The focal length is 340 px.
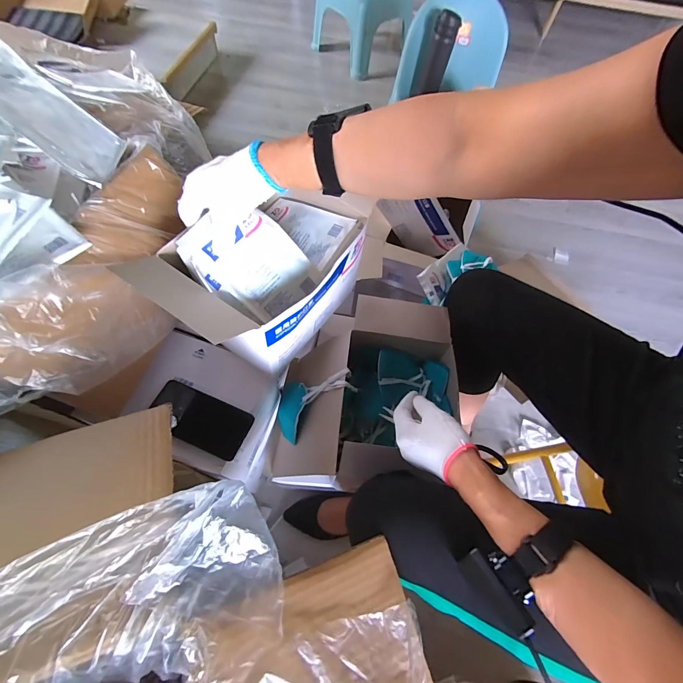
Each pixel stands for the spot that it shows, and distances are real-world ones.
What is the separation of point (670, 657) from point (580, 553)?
0.244 ft

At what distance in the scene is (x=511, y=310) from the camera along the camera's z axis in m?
0.594

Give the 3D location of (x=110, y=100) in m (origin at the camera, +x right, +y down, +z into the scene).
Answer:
(-0.398, -0.414, 0.583)

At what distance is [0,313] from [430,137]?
0.460 m

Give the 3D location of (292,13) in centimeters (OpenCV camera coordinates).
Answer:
(-30.9, -206.6, 213.6)

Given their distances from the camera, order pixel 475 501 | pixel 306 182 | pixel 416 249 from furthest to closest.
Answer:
pixel 416 249
pixel 306 182
pixel 475 501

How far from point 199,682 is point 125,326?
43.4cm

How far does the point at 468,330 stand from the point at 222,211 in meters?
0.456

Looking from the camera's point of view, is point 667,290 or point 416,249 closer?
point 416,249

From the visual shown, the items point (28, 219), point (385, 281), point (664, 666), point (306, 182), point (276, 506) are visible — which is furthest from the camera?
point (385, 281)

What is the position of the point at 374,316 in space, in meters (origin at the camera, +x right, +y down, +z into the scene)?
(0.064, -0.048, 0.651)

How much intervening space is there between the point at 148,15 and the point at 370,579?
2.417 meters

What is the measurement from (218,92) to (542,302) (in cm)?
194.0

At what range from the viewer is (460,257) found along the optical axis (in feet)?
3.007

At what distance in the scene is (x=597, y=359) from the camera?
0.519 meters

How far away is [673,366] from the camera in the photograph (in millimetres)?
468

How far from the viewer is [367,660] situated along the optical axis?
291 mm

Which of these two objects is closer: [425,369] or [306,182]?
[306,182]

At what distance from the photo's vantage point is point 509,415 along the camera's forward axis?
951 millimetres

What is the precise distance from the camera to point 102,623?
0.258 meters

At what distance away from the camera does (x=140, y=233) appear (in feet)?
1.730

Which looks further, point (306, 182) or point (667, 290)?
point (667, 290)

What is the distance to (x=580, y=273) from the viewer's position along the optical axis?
1.243 meters
